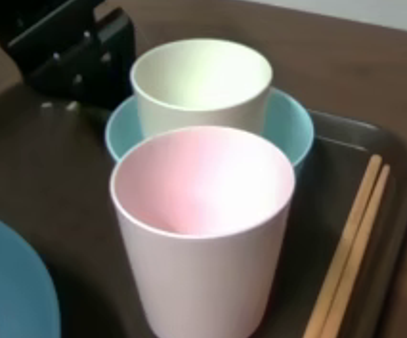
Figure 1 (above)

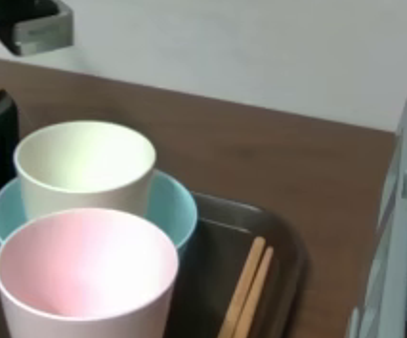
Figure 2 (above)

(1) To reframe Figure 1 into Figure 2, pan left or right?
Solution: right
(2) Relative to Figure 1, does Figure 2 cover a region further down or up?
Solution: up
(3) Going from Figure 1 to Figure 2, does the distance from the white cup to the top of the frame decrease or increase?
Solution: increase
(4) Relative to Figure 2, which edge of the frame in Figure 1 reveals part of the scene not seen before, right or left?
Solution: left
